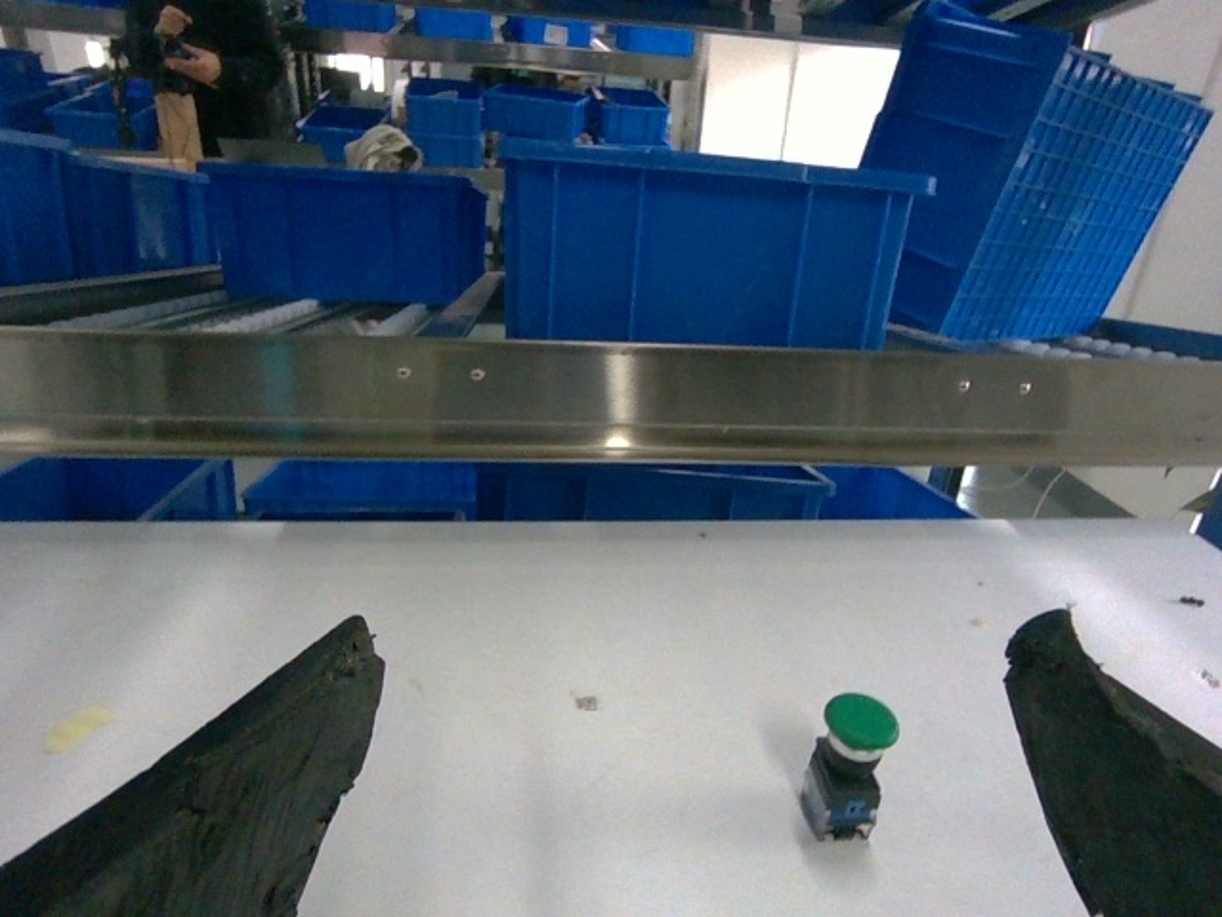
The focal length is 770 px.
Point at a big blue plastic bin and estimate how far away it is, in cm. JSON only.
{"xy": [663, 247], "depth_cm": 59.0}
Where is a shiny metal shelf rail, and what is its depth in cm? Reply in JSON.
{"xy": [715, 402], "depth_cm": 61.2}
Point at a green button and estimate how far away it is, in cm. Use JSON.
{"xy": [863, 721], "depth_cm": 38.1}
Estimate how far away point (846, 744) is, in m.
0.374
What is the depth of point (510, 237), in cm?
58.4
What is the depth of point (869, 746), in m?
0.370
